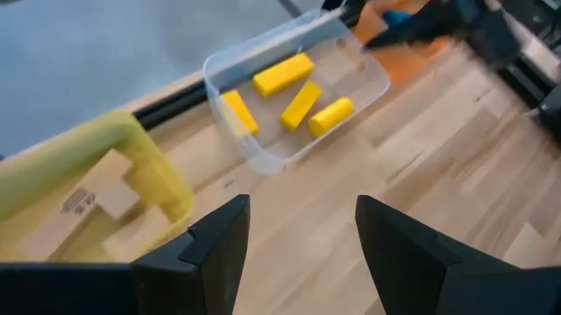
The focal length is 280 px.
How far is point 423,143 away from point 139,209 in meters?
0.395

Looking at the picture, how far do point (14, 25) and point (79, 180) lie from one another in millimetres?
1495

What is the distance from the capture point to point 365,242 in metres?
0.096

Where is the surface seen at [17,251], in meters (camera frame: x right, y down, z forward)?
(-0.248, 0.086, 0.263)

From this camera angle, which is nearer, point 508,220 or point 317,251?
point 317,251

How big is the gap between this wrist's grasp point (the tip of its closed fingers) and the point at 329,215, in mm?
251

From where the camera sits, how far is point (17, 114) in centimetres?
111.9

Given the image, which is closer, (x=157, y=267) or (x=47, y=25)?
(x=157, y=267)

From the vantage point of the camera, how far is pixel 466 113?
1.554 ft

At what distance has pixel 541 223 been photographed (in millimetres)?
427

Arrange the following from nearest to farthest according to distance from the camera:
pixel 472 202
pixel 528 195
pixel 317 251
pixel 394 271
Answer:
pixel 394 271 → pixel 317 251 → pixel 472 202 → pixel 528 195

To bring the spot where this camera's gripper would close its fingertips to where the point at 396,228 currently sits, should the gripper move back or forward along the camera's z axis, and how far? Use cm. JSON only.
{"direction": "back", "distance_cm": 3.3}

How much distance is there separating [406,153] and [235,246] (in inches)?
15.17

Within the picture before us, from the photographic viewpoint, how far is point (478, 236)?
39.2 centimetres

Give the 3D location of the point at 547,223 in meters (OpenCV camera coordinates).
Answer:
(0.405, 0.097, 0.430)

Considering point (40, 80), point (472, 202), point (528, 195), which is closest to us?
point (472, 202)

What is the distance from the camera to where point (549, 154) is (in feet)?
1.591

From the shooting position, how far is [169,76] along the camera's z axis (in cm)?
133.1

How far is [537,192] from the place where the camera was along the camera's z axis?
1.468 ft

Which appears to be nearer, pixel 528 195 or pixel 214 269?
pixel 214 269

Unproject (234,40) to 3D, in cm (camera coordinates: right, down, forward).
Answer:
(-25.3, -63.2, 149.5)

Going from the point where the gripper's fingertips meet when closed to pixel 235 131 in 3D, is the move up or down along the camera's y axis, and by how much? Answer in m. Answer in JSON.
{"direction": "up", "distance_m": 0.052}

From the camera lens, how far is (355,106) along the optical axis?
42.0 centimetres

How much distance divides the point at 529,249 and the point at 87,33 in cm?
172.5

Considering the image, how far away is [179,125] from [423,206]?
340mm

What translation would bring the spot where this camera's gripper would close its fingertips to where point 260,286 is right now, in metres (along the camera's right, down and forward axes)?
(-0.033, 0.117, 0.194)

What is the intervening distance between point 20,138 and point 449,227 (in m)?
1.441
